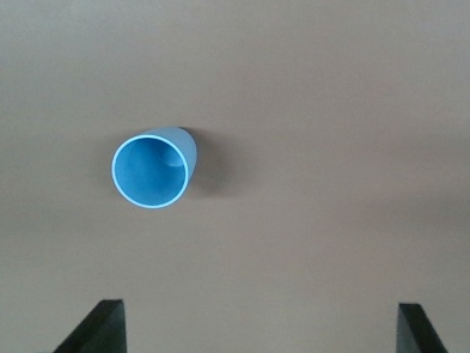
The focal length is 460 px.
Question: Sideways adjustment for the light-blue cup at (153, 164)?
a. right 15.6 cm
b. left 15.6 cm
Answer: b

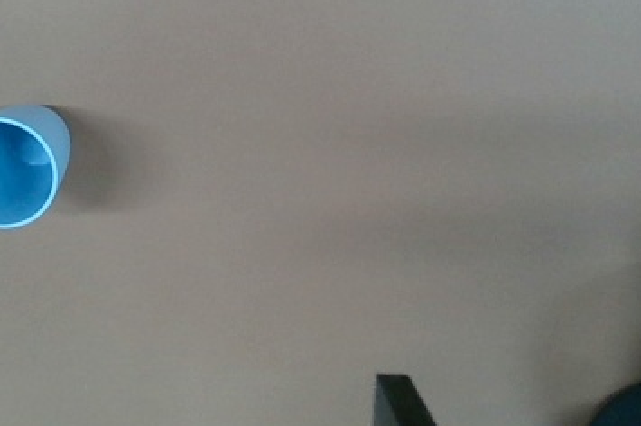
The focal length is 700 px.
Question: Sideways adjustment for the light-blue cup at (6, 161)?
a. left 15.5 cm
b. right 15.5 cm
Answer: a

